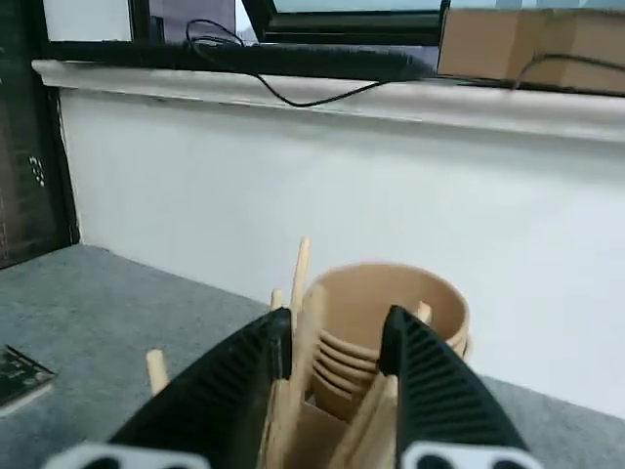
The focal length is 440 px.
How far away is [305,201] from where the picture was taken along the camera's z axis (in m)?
0.47

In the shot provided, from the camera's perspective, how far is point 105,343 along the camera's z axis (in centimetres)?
45.8

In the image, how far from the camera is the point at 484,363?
0.43m

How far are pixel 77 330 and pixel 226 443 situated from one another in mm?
473

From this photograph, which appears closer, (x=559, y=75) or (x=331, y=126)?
(x=559, y=75)

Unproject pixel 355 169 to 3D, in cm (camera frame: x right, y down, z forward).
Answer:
(3.2, -6.5, 43.5)

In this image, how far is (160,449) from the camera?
0.08 meters

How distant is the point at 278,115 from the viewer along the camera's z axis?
45.8 centimetres

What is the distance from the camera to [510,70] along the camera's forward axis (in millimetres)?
338

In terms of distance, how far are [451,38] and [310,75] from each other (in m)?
0.13

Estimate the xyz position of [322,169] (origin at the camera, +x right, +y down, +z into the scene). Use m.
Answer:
(-0.001, -0.067, 0.452)

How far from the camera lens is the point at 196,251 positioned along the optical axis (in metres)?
0.58

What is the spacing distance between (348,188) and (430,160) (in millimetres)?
88

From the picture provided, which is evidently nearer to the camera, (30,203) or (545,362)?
(545,362)

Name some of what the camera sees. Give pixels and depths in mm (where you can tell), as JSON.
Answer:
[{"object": "chopstick", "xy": [300, 275]}, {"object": "white wall", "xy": [294, 176], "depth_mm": 470}, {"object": "cups", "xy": [366, 292]}]

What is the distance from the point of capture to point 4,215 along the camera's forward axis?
0.60m

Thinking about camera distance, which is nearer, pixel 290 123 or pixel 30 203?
pixel 290 123

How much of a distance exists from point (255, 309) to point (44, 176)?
37.0cm
